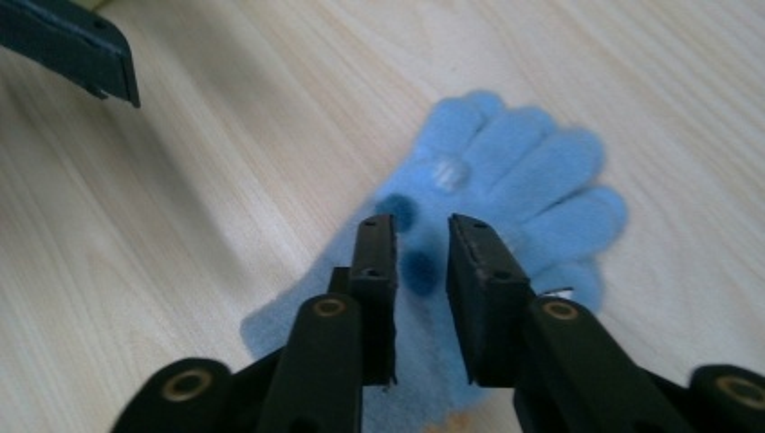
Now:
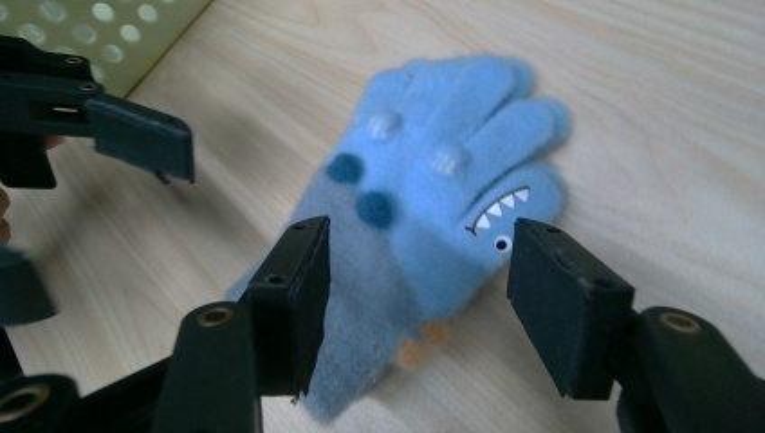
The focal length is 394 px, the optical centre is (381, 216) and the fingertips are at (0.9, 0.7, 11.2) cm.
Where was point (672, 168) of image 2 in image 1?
[695, 286]
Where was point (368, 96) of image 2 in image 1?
[435, 126]
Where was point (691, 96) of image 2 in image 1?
[732, 219]
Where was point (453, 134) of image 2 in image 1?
[517, 211]
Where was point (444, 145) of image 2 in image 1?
[505, 220]
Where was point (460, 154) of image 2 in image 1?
[519, 236]
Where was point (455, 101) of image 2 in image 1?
[529, 177]
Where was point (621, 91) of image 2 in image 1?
[672, 193]
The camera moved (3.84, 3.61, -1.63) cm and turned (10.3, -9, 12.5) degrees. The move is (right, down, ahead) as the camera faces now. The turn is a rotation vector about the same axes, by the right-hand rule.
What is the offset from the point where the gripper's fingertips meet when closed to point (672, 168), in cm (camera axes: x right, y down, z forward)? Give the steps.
Same point in image 1: (695, 286)
Lens distortion: small
Corrected for the turn = (695, 286) rotated by (-10.3, 9, -12.5) degrees = (845, 286)
Disparity in x = 845 - 672 = 173 px
Pixels from centre = 845 - 381 = 464 px
Depth = (focal length · move right - pixels from centre · move ahead) / disparity = (394 · 3.84 - 464 · (-1.63)) / 173 = (1512.96 - (-756.32)) / 173 = 2269.28 / 173 = 13.1 cm
Right of the camera = (x - centre x) · depth / focal length = (672 - 381) · 13.1 / 394 = 9.7 cm
Down from the camera = (y - centre y) · depth / focal length = (168 - 216) · 13.1 / 394 = -1.6 cm
Offset = (right, down, depth) - fingertips = (9.7, -1.6, 13.1) - (0.9, 0.7, 11.2) = (8.8, -2.3, 1.9) cm
Would the fingertips close on that exact spot? no
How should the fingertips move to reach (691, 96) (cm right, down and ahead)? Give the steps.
Same point in image 1: (732, 219)
Lens distortion: small
Corrected for the turn = (732, 219) rotated by (-10.3, 9, -12.5) degrees = (860, 199)
Disparity in x = 860 - 691 = 169 px
Pixels from centre = 860 - 381 = 479 px
Depth = (focal length · move right - pixels from centre · move ahead) / disparity = (394 · 3.84 - 479 · (-1.63)) / 169 = (1512.96 - (-780.77)) / 169 = 2293.73 / 169 = 13.6 cm
Right of the camera = (x - centre x) · depth / focal length = (691 - 381) · 13.6 / 394 = 10.7 cm
Down from the camera = (y - centre y) · depth / focal length = (96 - 216) · 13.6 / 394 = -4.1 cm
Offset = (right, down, depth) - fingertips = (10.7, -4.1, 13.6) - (0.9, 0.7, 11.2) = (9.8, -4.8, 2.4) cm
Would the fingertips close on that exact spot? no
